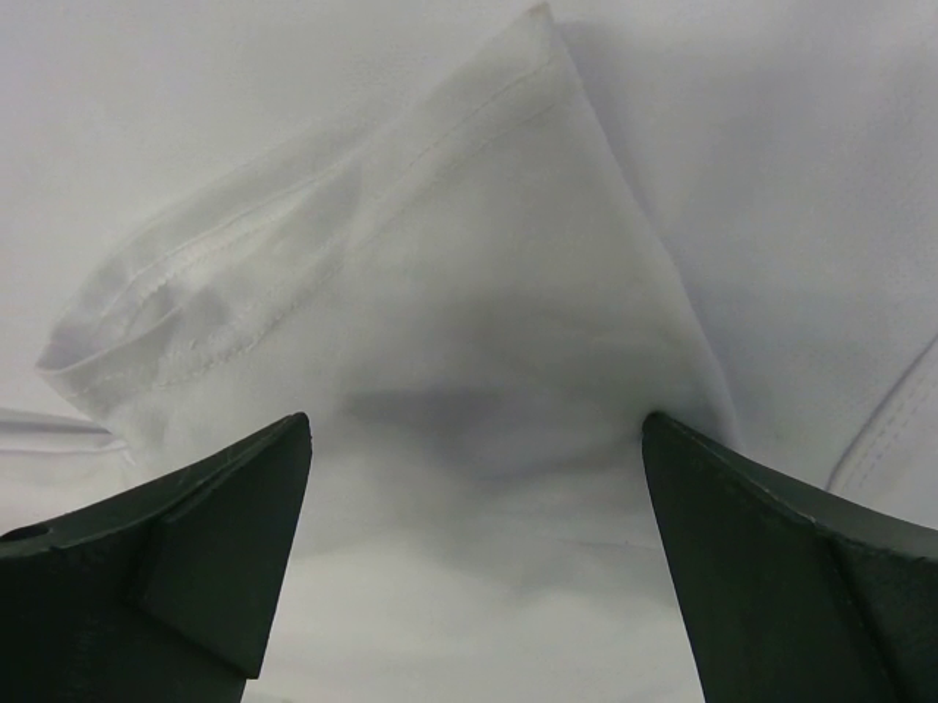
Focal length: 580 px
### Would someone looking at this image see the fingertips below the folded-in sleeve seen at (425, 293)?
yes

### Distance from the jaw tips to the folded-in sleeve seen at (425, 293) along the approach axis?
~2.6 cm

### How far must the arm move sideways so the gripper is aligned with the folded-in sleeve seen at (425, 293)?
1.3 cm left

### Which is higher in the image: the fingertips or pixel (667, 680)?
the fingertips

